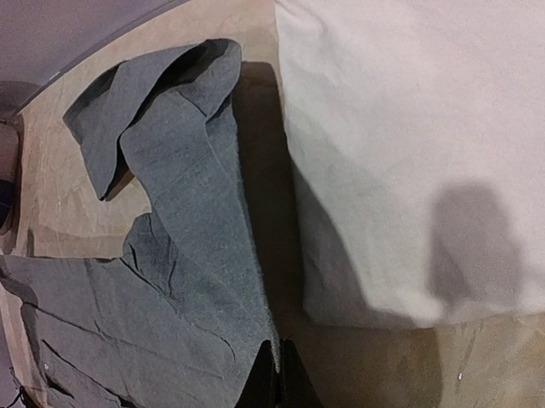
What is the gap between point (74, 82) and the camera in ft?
1.080

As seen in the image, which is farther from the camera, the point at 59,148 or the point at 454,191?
the point at 59,148

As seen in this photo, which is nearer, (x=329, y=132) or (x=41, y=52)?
(x=329, y=132)

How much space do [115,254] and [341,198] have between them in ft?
0.776

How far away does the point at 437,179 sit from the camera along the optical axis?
12.1cm

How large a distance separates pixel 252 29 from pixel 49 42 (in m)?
0.334

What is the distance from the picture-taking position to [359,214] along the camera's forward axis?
5.44 inches

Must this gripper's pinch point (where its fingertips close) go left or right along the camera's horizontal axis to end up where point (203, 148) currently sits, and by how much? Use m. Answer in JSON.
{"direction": "left", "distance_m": 0.046}

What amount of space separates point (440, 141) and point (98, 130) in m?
0.291

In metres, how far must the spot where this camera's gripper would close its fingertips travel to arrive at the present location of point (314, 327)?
0.095

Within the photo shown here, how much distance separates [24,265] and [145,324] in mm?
324

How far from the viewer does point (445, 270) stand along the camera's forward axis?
0.392 feet

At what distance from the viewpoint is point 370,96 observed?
136mm

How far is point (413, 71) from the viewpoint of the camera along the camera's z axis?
0.130 meters

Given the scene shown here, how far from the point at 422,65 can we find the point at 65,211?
1.341 feet

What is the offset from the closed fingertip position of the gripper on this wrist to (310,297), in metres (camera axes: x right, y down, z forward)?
(0.020, 0.002, 0.068)

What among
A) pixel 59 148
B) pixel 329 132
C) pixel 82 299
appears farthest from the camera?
pixel 59 148

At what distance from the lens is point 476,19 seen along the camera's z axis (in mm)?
114

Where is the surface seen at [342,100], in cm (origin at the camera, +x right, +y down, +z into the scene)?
(3.5, -5.2, 14.0)

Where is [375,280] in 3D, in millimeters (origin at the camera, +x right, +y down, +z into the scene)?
(51, 39, 138)

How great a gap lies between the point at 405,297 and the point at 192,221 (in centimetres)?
13.6

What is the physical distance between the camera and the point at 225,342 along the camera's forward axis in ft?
0.611

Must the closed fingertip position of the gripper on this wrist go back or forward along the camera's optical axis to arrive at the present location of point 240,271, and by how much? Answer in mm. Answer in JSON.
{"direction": "forward", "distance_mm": 75}

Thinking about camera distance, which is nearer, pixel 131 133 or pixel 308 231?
pixel 308 231

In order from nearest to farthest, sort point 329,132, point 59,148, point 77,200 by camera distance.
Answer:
point 329,132
point 77,200
point 59,148

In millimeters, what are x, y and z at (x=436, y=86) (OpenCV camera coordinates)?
(83, -60, 125)

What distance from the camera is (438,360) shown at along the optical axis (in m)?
0.145
